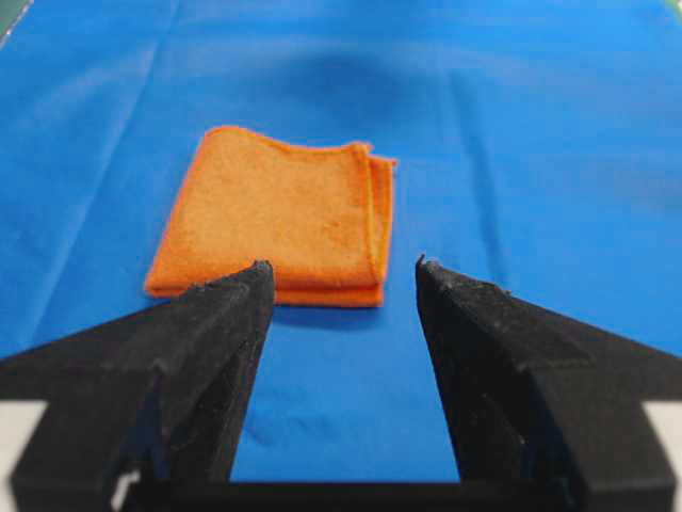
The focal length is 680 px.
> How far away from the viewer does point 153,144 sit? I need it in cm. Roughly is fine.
53 centimeters
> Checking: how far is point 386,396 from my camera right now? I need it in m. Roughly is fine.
0.38 meters
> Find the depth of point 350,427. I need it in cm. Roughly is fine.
37 centimeters
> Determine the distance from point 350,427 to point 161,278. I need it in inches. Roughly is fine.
6 inches
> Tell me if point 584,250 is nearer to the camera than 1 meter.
yes
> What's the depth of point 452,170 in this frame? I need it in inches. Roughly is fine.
20 inches
